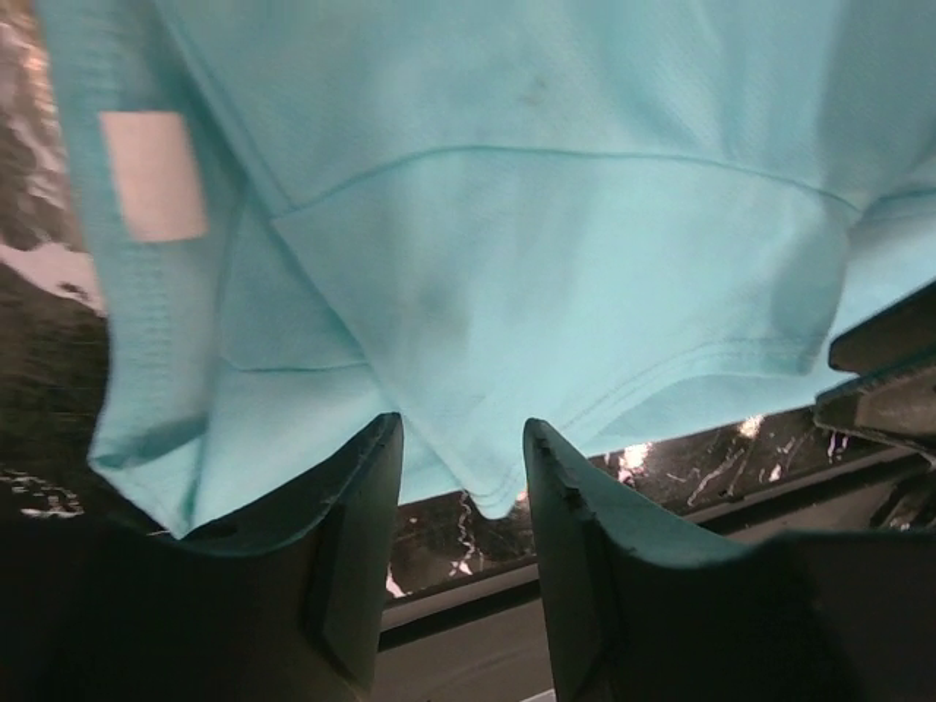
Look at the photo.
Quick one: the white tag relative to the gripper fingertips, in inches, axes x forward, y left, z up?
[-1.5, 2.4, 2.2]

